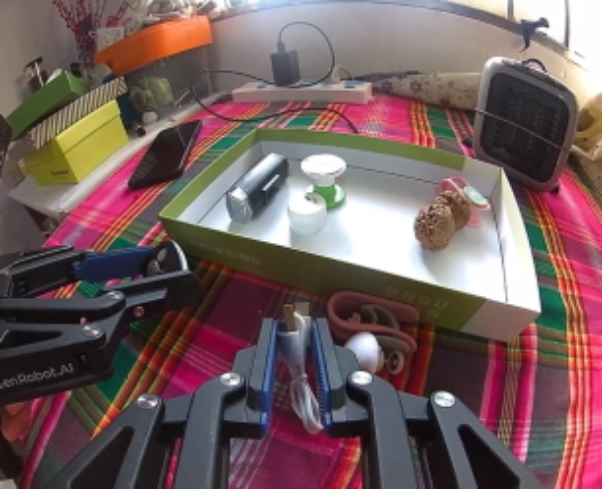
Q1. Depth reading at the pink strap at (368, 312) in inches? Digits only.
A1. 5.3

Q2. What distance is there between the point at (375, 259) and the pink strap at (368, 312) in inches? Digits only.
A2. 1.9

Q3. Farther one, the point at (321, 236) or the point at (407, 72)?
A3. point at (407, 72)

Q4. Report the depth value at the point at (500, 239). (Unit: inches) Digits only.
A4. 6.8

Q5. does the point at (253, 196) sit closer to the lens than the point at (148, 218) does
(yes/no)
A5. yes

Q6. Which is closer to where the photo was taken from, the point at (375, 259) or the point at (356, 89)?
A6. point at (375, 259)

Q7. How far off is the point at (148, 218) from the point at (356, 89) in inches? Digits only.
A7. 14.3

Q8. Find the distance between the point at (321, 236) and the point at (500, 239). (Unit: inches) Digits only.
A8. 5.7

